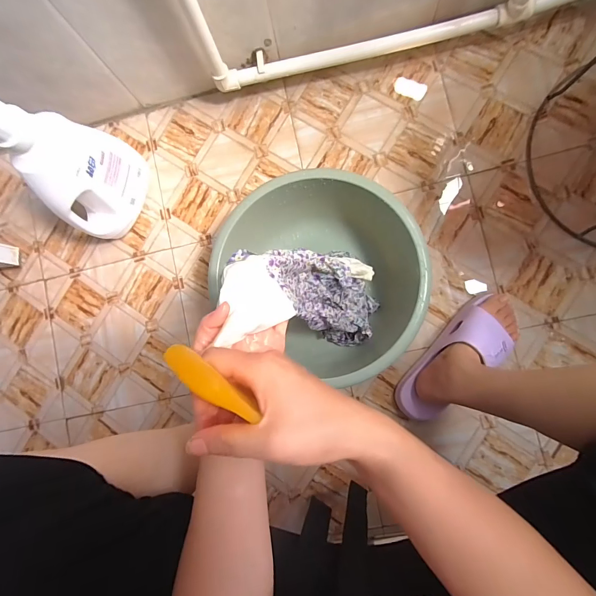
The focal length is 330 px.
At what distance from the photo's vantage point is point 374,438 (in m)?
0.21

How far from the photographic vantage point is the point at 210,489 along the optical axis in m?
0.29

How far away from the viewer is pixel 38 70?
0.56 metres

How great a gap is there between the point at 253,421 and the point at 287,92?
26.05 inches

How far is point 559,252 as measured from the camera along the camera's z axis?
0.58 meters

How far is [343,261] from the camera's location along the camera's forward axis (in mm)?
543

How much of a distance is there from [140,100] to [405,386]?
2.470 ft

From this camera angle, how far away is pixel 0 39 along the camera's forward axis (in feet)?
1.66

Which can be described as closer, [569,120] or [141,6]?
[141,6]

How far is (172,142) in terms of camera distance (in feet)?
2.22

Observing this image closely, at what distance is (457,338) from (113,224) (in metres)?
0.66

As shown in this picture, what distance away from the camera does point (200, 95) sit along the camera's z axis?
0.67 meters

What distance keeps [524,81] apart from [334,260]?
49.3 cm

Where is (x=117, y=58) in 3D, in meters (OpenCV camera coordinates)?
(-0.306, -0.405, 0.555)

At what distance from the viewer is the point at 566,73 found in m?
0.59

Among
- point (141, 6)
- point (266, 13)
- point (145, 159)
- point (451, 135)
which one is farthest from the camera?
point (145, 159)

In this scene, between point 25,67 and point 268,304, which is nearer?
point 268,304

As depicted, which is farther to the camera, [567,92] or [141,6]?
[567,92]

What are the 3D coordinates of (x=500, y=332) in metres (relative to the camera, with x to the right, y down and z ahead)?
(0.337, 0.057, 0.545)

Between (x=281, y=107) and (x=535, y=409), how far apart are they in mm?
652

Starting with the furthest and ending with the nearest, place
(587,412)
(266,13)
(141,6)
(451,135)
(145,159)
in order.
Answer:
(145,159)
(451,135)
(266,13)
(141,6)
(587,412)

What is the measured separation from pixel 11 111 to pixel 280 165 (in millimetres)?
406

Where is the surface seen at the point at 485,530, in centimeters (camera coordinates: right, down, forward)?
(12.8, 15.8, 22.3)
